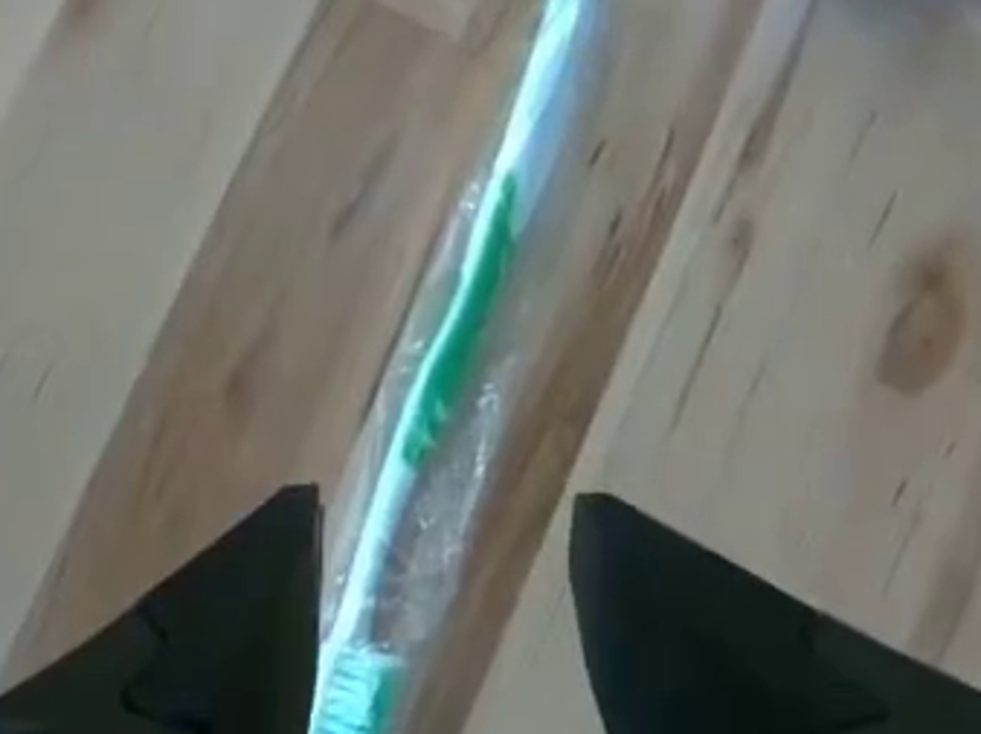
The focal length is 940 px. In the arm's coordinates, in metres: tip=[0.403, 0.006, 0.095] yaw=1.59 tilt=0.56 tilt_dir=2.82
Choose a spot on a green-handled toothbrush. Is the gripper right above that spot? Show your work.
Green-handled toothbrush: at (361, 668)
Going straight down, the gripper lands at: (335, 548)
Offset right in the image ≈ 0.006 m
Offset up in the image ≈ -0.023 m
Image right, in the arm's axes = (cos(yaw), sin(yaw)) = (cos(1.59), sin(1.59)) = (-0.019, 1.000)
Image up, in the arm's axes = (-sin(yaw), cos(yaw)) = (-1.000, -0.019)
Move = offset right * image right + offset up * image up = 0.006 * (-0.019, 1.000) + (-0.023) * (-1.000, -0.019) = (0.023, 0.006) m
Goal = tip + move = (0.403, 0.006) + (0.023, 0.006) = (0.426, 0.012) m
Length of the move = sqrt(0.023^2 + 0.006^2) = 0.024 m
Lined up (within 0.02 m)? 0.024 >= 0.02, so no
